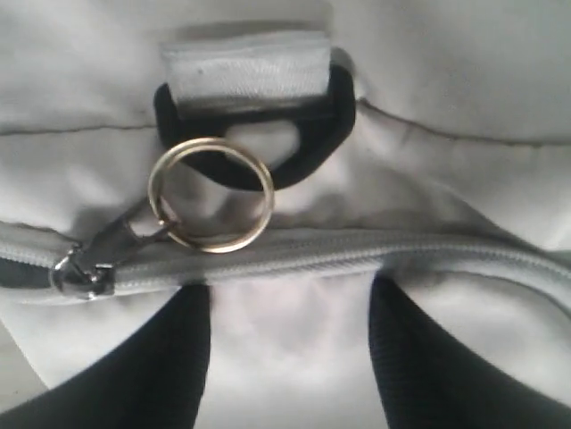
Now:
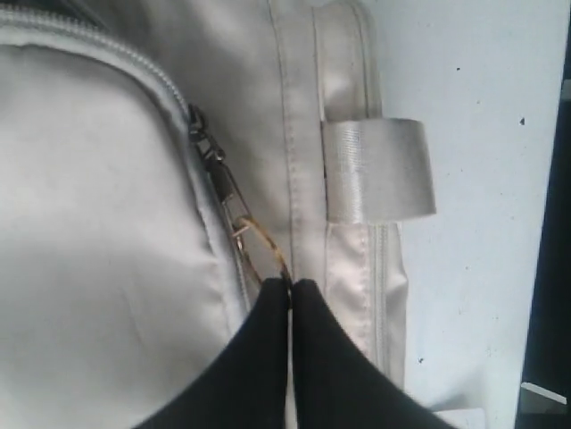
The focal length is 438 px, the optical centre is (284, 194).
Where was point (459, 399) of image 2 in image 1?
out of view
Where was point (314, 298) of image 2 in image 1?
on the gripper
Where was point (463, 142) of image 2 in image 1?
out of view
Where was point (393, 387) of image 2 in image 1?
on the gripper
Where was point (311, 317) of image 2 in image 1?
on the gripper
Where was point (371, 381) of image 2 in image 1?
on the gripper
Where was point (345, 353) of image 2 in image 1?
on the gripper
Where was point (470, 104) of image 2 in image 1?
out of view
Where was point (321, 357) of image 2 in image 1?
on the gripper
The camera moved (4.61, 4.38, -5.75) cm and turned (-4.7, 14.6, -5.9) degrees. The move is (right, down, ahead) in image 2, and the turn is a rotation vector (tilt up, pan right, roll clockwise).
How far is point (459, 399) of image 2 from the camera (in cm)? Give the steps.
Same point in image 1: out of view, so can't triangulate
Estimated depth: about 31.2 cm
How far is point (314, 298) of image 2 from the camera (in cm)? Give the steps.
Same point in image 1: it moves with the camera, so can't triangulate
Estimated depth: about 10.3 cm
